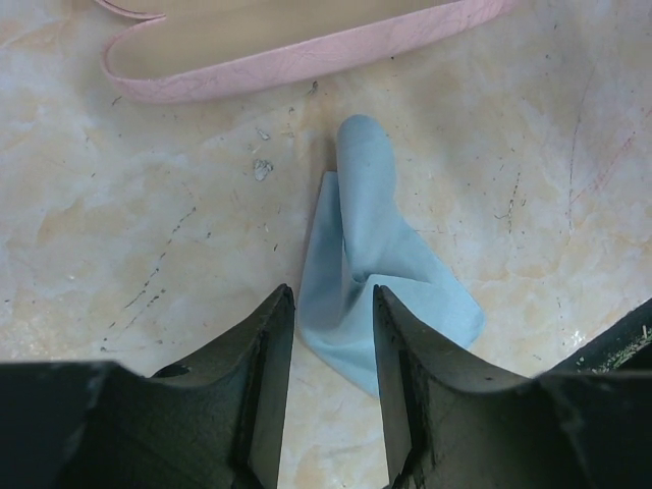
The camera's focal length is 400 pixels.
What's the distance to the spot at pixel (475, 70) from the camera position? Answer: The depth is 19.8 cm.
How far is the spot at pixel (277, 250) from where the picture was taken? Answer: The camera is 17.5 cm from the spot at pixel (277, 250).
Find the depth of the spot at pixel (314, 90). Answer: It's roughly 17.6 cm from the lens.
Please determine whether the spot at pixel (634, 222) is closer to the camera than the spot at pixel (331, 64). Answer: No.
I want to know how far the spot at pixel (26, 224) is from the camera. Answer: The depth is 14.9 cm.
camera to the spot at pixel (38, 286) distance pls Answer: Its depth is about 15.1 cm.
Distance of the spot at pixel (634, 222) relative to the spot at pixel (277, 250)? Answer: That's roughly 21.0 cm.
